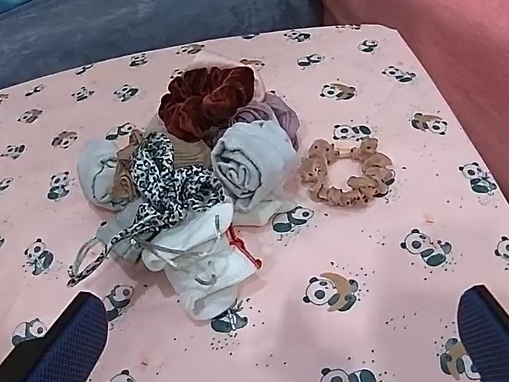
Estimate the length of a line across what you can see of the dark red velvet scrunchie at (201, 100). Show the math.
True size ≈ 8.1 cm
Opposite edges: (165, 125), (248, 67)
Size in the image = √((248 - 165)² + (125 - 67)²) = 101 px
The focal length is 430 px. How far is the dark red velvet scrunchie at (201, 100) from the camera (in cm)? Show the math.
Distance = focal length · true size / size in the image = 430 · 8.1 / 101 = 34.5 cm
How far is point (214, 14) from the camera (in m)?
0.73
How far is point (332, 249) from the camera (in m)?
0.30
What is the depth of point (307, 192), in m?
0.35
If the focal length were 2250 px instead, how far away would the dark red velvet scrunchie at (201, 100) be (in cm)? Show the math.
Distance = focal length · true size / size in the image = 2250 · 8.1 / 101 = 180.4 cm
